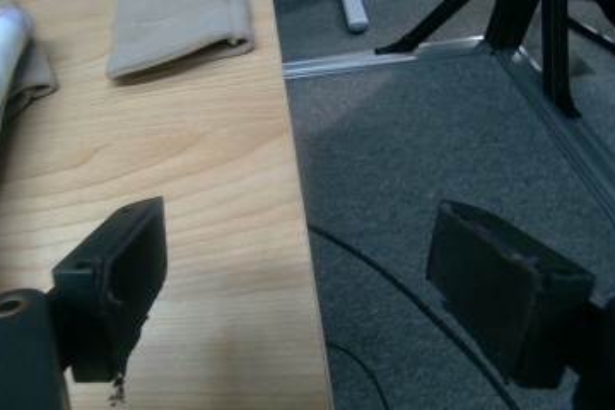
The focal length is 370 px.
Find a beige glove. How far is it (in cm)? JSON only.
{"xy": [166, 29], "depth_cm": 23.0}
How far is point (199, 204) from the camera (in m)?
0.152
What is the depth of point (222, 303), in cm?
12.4
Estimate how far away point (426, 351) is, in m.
0.696
